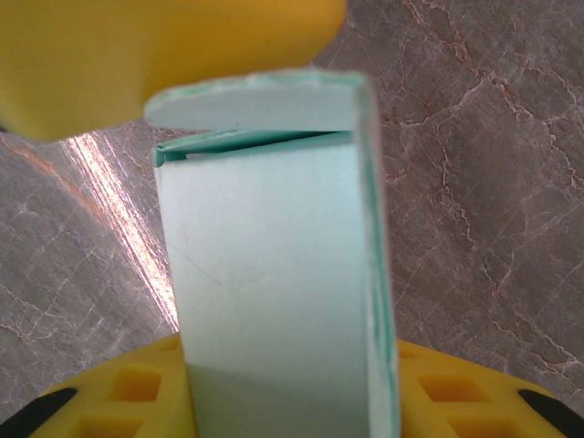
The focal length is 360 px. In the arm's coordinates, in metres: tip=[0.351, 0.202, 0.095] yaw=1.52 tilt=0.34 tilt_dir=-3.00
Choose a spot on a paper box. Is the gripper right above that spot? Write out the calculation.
Paper box: pixel (275, 265)
Going straight down, the gripper lands at: (297, 350)
Error right in the picture ≈ -0.001 m
Error up in the picture ≈ 0.029 m
Picture right, in the arm's axes = (cos(yaw), sin(yaw)) = (cos(1.52), sin(1.52)) = (0.051, 0.999)
Picture up, in the arm's axes = (-sin(yaw), cos(yaw)) = (-0.999, 0.051)
Move = error right × picture right + error up × picture up = -0.001 × (0.051, 0.999) + 0.029 × (-0.999, 0.051) = (-0.029, 0.000) m
Target = tip + move = (0.351, 0.202) + (-0.029, 0.000) = (0.322, 0.202) m
Length of the move = √((-0.029)² + 0.000²) = 0.029 m
Lined up (within 0.02 m)? 0.029 ≥ 0.02, so no
